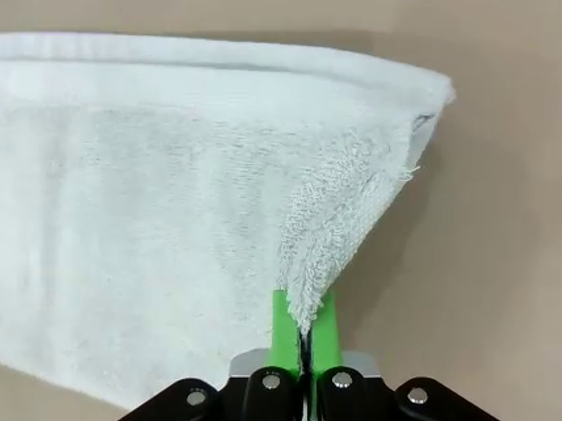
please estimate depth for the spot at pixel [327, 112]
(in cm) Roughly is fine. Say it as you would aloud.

Sixteen centimetres

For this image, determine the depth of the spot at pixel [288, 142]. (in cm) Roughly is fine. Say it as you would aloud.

Sixteen centimetres

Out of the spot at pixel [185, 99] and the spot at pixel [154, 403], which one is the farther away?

The spot at pixel [185, 99]

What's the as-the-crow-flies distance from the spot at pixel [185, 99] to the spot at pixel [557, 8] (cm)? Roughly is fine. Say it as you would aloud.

Sixteen centimetres

